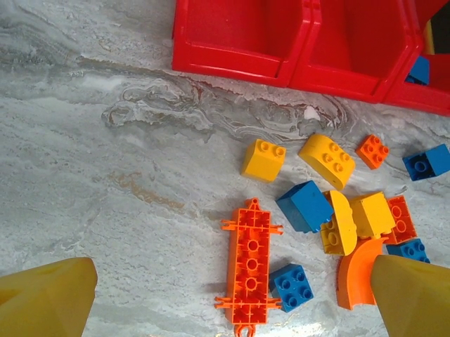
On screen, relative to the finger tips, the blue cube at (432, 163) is higher.
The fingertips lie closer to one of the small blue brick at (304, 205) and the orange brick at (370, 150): the small blue brick.
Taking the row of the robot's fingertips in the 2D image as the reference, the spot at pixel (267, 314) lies below it.
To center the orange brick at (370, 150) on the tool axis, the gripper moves 16.5 centimetres to the right and 4.8 centimetres down.
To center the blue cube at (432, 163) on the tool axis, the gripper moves 23.5 centimetres to the right and 6.0 centimetres down.
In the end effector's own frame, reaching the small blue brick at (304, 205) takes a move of 6.8 centimetres to the right, 7.1 centimetres down and 15.1 centimetres forward.
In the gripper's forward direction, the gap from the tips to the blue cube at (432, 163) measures 22.6 centimetres.
